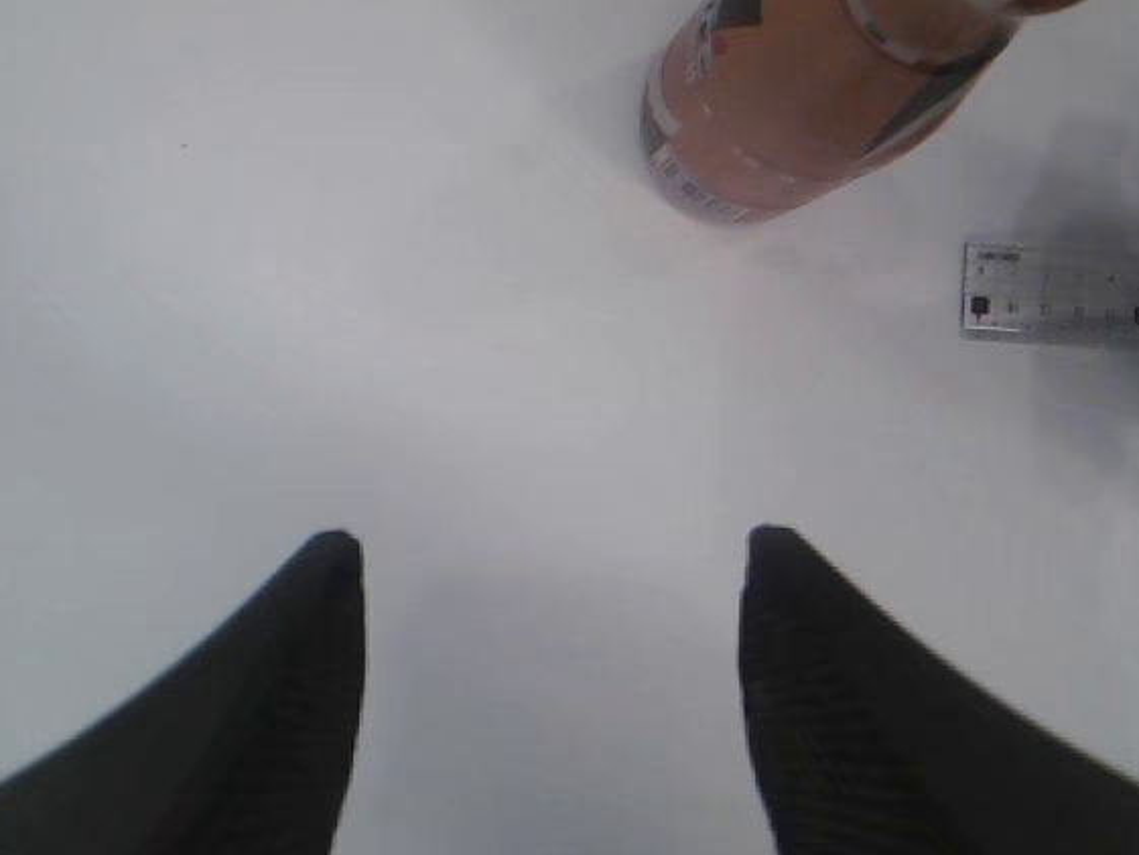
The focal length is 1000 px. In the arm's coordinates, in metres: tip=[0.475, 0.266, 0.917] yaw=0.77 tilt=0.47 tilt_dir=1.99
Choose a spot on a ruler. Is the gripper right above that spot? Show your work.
Ruler: pixel (1034, 295)
Where the gripper would land: (451, 498)
Offset right in the picture ≈ 0.170 m
Offset up in the picture ≈ 0.059 m
Picture right, in the arm's axes = (cos(yaw), sin(yaw)) = (cos(0.77), sin(0.77)) = (0.718, 0.696)
Picture up, in the arm's axes = (-sin(yaw), cos(yaw)) = (-0.696, 0.718)
Move = offset right * picture right + offset up * picture up = 0.170 * (0.718, 0.696) + 0.059 * (-0.696, 0.718) = (0.081, 0.161) m
Target = tip + move = (0.475, 0.266) + (0.081, 0.161) = (0.556, 0.427) m
Distance to move = sqrt(0.081^2 + 0.161^2) = 0.180 m
Lined up (within 0.02 m)? 0.180 >= 0.02, so no
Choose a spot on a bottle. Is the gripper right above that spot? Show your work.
Bottle: pixel (849, 31)
Where the gripper would land: (451, 498)
Offset right in the picture ≈ 0.061 m
Offset up in the picture ≈ 0.091 m
Picture right, in the arm's axes = (cos(yaw), sin(yaw)) = (cos(0.77), sin(0.77)) = (0.718, 0.696)
Picture up, in the arm's axes = (-sin(yaw), cos(yaw)) = (-0.696, 0.718)
Move = offset right * picture right + offset up * picture up = 0.061 * (0.718, 0.696) + 0.091 * (-0.696, 0.718) = (-0.020, 0.108) m
Target = tip + move = (0.475, 0.266) + (-0.020, 0.108) = (0.455, 0.374) m
Distance to move = sqrt((-0.020)^2 + 0.108^2) = 0.110 m
Lined up (within 0.02 m)? 0.110 >= 0.02, so no
